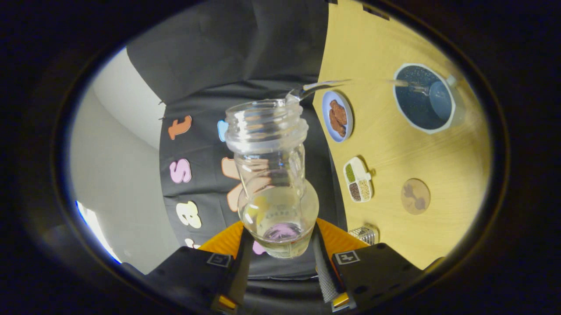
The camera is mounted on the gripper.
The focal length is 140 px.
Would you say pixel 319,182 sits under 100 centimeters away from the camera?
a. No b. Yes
b.

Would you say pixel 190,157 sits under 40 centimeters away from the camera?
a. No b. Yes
a.

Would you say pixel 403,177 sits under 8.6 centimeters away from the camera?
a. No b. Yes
a.

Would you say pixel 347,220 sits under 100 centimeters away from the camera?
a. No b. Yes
b.

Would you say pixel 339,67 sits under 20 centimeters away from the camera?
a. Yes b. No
b.

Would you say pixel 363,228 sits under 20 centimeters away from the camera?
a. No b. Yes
a.

